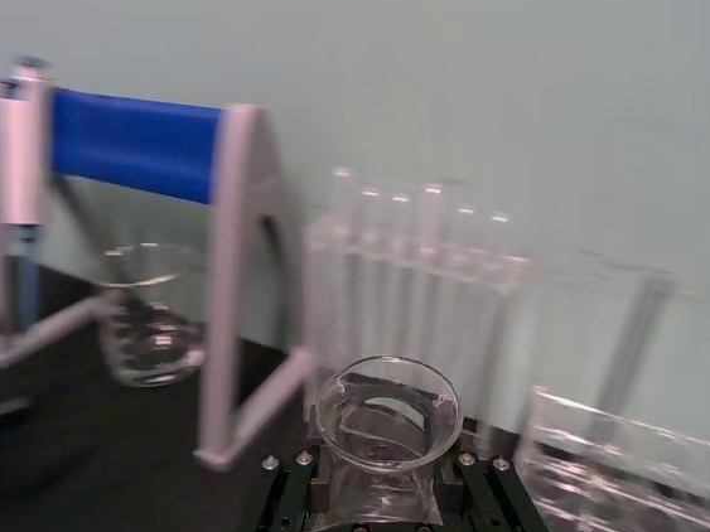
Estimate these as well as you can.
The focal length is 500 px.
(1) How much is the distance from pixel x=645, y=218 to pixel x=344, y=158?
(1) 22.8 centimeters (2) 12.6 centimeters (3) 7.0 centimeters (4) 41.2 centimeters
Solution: 1
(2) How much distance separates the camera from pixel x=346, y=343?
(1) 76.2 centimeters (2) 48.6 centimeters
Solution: 2
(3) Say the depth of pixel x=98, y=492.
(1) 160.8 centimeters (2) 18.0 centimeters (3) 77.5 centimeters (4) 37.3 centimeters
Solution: 4
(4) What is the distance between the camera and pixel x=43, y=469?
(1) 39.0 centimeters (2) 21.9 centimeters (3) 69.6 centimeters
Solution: 1
